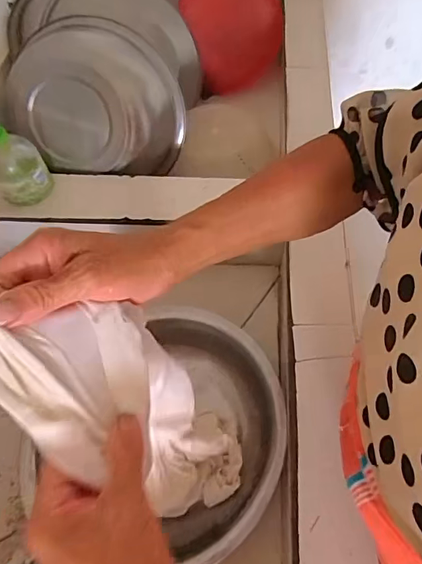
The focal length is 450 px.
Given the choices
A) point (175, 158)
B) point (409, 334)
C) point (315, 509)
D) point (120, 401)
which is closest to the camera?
point (409, 334)

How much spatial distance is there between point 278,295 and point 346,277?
6.30 inches

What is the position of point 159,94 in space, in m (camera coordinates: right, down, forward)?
(-0.093, -0.355, 0.843)

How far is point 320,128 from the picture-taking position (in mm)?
1030

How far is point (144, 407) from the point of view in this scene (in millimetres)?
338

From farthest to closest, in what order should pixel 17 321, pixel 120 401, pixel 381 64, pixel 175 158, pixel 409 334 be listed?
1. pixel 381 64
2. pixel 175 158
3. pixel 120 401
4. pixel 17 321
5. pixel 409 334

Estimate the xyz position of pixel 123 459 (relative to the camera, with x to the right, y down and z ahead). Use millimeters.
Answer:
(-52, 108, 304)

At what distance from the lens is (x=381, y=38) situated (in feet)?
4.446

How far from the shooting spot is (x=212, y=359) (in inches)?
29.77

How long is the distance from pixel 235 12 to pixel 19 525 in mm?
1151

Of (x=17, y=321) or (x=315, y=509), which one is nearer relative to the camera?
(x=17, y=321)

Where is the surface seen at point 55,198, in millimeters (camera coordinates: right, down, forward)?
(-255, -144, 792)

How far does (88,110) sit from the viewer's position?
832 mm

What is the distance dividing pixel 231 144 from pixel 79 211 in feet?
1.153

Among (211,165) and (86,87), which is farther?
(211,165)

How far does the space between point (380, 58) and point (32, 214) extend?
4.081ft

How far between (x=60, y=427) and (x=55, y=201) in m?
0.557

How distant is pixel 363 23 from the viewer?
132.0 cm

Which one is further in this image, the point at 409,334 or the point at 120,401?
the point at 120,401

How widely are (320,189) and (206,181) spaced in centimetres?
47.4

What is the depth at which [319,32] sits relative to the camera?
132.5 centimetres

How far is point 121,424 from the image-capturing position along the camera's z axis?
32.5 centimetres

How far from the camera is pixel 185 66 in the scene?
3.348ft
